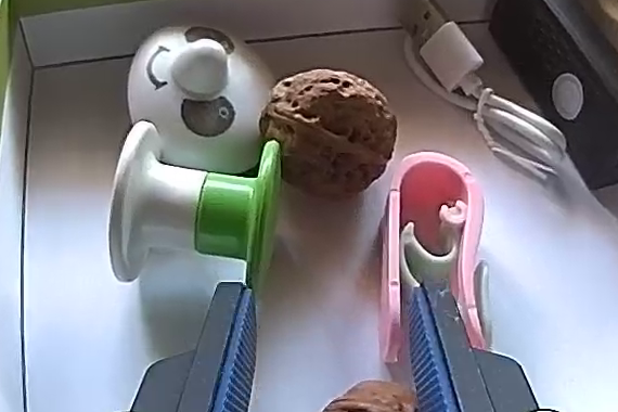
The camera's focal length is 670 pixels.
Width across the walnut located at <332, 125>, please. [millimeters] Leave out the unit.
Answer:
30
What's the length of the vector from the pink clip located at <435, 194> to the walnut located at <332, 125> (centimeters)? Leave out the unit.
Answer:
2.8
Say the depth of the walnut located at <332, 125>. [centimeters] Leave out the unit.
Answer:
14.6
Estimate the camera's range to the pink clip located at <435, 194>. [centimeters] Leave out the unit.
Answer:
14.8
